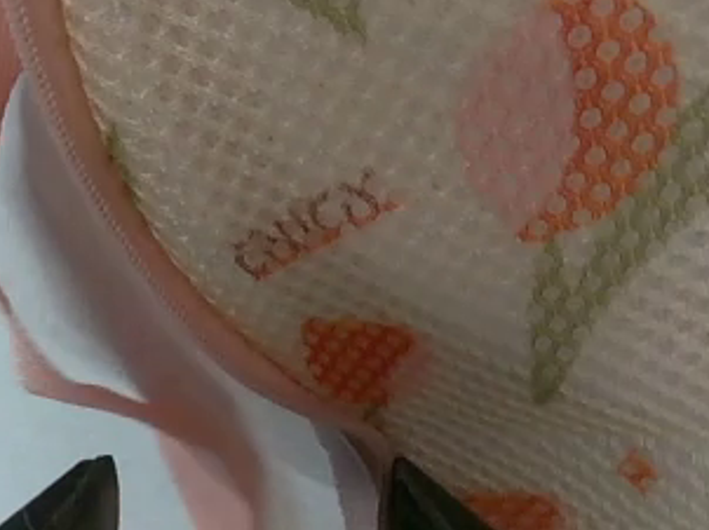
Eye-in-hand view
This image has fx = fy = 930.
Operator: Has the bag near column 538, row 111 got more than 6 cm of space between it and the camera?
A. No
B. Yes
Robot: B
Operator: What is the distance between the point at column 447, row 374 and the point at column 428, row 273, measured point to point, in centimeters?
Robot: 1.6 cm
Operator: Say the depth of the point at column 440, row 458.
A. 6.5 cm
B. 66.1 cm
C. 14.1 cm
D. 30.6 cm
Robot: C
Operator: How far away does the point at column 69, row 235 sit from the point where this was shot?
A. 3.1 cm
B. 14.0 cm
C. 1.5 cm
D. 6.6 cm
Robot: B
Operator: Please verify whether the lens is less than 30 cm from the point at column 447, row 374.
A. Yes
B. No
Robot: A
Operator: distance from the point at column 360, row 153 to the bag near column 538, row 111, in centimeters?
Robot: 2.2 cm
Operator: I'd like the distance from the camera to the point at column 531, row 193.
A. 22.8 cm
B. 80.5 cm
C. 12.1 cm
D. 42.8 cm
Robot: C
